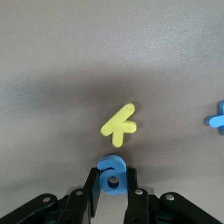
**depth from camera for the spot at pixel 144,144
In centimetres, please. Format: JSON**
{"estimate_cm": 15}

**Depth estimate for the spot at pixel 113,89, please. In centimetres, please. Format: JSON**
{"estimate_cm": 14}

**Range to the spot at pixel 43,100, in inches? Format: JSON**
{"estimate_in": 6}

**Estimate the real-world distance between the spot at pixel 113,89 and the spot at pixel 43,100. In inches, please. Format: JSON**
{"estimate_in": 2}

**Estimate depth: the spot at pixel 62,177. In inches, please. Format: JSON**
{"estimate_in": 7}

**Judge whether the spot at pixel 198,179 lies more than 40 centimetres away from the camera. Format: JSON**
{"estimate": false}

